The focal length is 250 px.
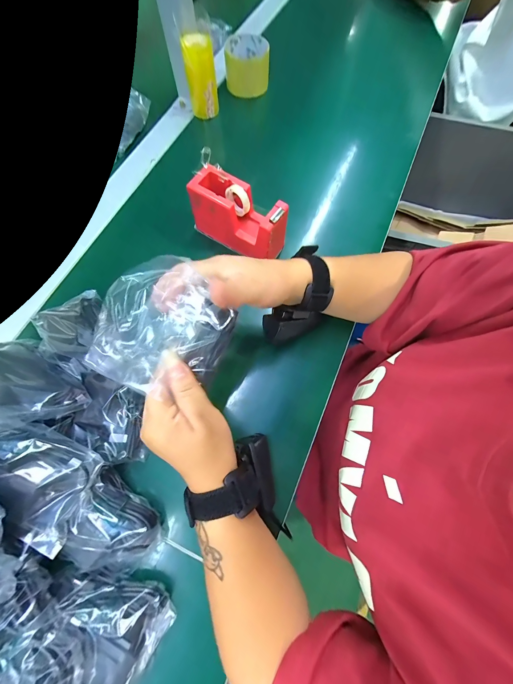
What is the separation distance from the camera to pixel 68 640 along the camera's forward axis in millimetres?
208

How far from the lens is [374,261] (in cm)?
29.1

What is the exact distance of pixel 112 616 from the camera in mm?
222

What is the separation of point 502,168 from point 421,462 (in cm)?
94.5

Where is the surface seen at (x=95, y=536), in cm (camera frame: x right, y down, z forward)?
(-15.1, 18.2, 23.9)

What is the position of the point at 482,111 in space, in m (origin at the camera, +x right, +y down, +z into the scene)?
(0.607, -0.619, 0.685)

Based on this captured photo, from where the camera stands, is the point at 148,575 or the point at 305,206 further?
the point at 305,206

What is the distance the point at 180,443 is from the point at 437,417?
19.8cm

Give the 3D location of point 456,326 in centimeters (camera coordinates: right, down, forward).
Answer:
(16.9, -1.3, 21.4)

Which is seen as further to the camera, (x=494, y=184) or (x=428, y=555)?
(x=494, y=184)

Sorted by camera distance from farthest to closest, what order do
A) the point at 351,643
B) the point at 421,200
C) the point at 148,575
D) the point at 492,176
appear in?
1. the point at 421,200
2. the point at 492,176
3. the point at 148,575
4. the point at 351,643

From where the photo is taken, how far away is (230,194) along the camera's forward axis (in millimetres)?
337

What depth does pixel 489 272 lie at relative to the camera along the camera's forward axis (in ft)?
0.608

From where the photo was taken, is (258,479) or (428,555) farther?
(258,479)

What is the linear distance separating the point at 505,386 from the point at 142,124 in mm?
647

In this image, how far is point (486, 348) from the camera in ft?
0.580

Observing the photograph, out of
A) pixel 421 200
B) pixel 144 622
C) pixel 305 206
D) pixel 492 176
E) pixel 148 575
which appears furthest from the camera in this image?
pixel 305 206

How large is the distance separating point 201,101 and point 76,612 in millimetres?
702

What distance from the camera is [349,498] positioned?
0.232 metres

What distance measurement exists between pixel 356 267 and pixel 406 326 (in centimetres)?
8.3

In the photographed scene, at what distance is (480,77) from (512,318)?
0.967 metres

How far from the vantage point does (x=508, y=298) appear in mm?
175

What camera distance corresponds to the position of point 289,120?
4.044 feet
